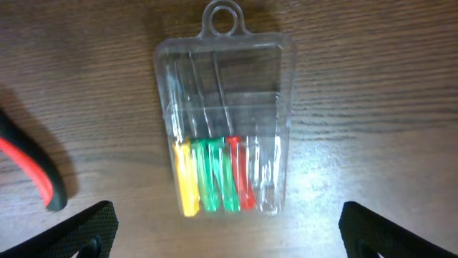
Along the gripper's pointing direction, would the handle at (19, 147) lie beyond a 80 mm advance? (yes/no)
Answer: No.
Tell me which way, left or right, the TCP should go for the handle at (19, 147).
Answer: left
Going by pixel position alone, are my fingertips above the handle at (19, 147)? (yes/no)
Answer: No.
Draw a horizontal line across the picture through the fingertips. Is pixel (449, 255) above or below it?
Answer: Below.
